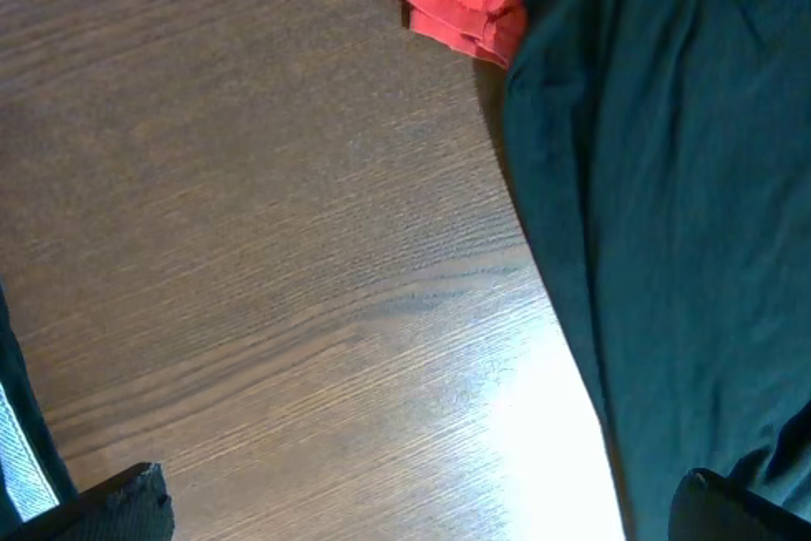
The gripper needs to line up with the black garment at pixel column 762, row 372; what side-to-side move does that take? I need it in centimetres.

right by 21.4 cm

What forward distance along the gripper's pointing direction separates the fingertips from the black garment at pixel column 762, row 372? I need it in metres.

around 0.216 m

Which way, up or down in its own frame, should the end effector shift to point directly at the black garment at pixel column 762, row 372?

down

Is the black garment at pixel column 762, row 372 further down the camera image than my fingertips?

no

